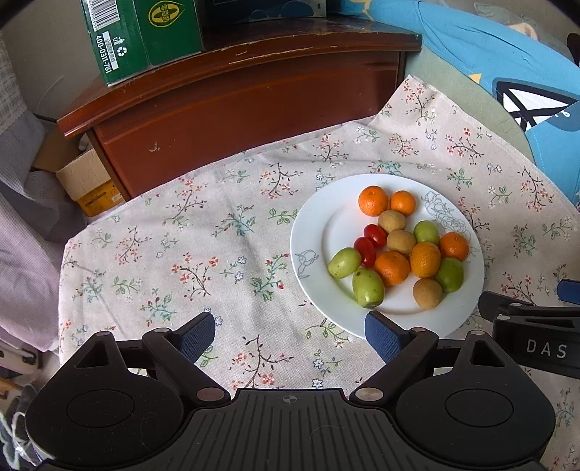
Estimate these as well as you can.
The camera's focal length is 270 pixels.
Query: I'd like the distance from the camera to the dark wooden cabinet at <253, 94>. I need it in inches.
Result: about 11.3 inches
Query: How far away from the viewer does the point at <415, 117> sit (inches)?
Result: about 13.5 inches
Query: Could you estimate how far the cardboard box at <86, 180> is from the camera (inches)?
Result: about 14.4 inches
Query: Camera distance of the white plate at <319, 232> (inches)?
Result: about 10.6 inches
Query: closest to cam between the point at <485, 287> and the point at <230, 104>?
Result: the point at <485, 287>
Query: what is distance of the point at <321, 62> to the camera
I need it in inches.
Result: about 11.0 inches
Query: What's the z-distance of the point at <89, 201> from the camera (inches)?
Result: about 16.1 inches
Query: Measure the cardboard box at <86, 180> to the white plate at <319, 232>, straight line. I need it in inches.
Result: about 16.3 inches
